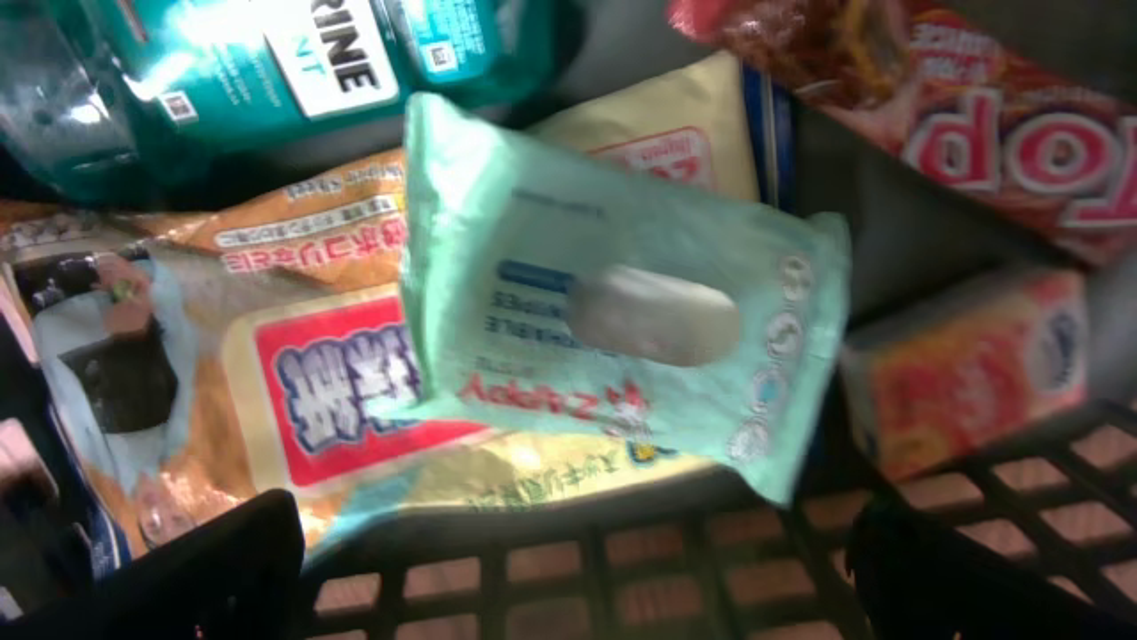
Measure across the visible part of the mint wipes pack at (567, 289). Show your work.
Real span ~ 11.5 cm
Edge pixels: (405, 254), (836, 348)
Apparent span = sqrt((836 - 405)**2 + (348 - 254)**2) = 441 px
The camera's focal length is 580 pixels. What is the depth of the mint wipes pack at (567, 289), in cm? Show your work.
Distance = focal length * real span / apparent span = 580 * 11.5 / 441 = 15.1 cm
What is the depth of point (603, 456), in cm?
17.6
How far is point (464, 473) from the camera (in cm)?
16.5
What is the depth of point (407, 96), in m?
0.14
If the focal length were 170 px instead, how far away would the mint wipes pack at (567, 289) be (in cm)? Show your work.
Distance = focal length * real span / apparent span = 170 * 11.5 / 441 = 4.4 cm
